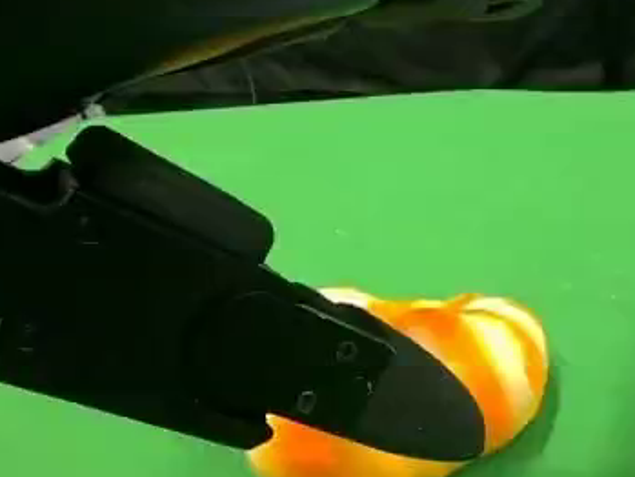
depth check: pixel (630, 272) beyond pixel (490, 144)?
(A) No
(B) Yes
A
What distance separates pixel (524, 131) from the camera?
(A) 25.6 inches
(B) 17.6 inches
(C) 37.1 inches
B
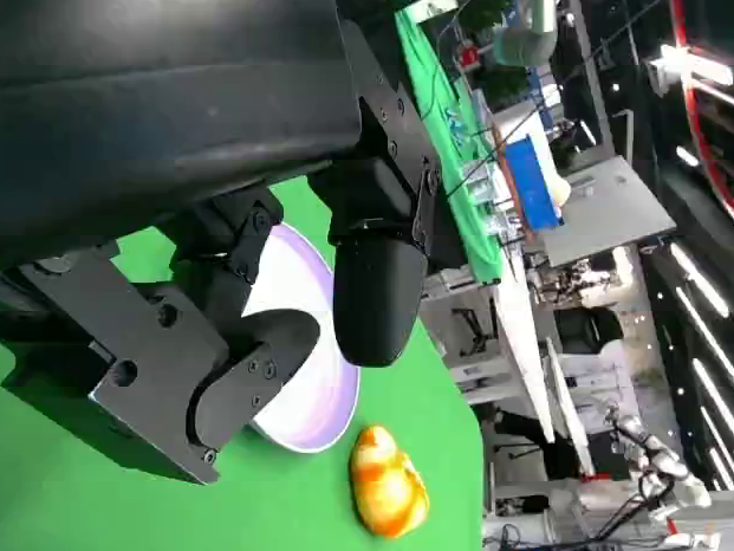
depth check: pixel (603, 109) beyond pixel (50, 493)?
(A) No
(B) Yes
B
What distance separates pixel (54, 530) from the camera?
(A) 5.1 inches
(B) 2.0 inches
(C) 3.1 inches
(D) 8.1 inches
D
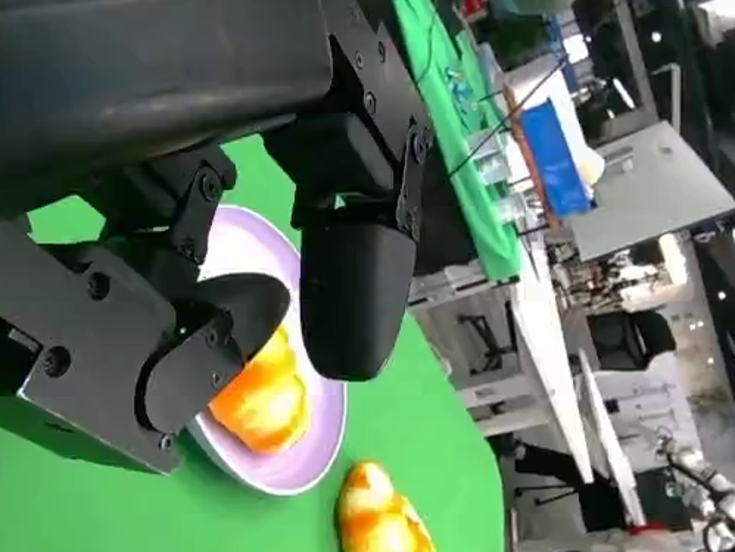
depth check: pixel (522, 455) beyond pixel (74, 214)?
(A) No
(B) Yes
B
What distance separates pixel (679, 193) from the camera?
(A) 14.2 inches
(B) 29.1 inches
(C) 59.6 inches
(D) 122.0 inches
C
